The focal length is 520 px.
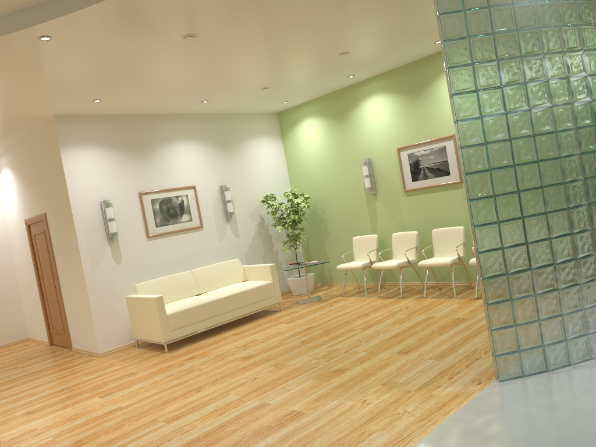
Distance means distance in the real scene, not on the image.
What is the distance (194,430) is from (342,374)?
141cm

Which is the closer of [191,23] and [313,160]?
[191,23]

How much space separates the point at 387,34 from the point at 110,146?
13.7 feet

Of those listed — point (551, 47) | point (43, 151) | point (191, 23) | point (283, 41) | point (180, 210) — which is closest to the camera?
point (551, 47)

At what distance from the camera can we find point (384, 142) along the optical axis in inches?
321

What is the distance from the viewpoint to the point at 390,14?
5.31m

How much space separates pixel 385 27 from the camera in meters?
5.70

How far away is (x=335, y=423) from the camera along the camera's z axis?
12.2 ft

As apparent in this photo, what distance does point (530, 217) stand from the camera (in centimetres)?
392

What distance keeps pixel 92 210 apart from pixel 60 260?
1.07 m

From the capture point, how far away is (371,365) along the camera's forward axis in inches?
190

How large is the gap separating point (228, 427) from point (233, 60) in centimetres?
397

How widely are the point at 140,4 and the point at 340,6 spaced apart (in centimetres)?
184

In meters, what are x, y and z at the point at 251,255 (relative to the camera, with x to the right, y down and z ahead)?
(-0.82, 0.56, 9.03)

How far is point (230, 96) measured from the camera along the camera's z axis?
304 inches

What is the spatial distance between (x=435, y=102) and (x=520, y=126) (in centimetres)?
366

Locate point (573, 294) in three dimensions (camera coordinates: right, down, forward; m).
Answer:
(2.14, 0.55, 4.00)

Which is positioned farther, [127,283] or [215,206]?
[215,206]

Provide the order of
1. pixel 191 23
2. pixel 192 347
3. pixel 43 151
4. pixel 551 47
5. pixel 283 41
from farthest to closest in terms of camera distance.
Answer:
pixel 43 151, pixel 192 347, pixel 283 41, pixel 191 23, pixel 551 47

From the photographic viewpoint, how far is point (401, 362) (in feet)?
15.6

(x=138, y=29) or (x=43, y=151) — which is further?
(x=43, y=151)

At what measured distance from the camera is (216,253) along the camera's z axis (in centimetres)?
854

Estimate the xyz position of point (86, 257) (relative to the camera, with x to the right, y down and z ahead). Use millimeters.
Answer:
(-2906, 468, 7089)
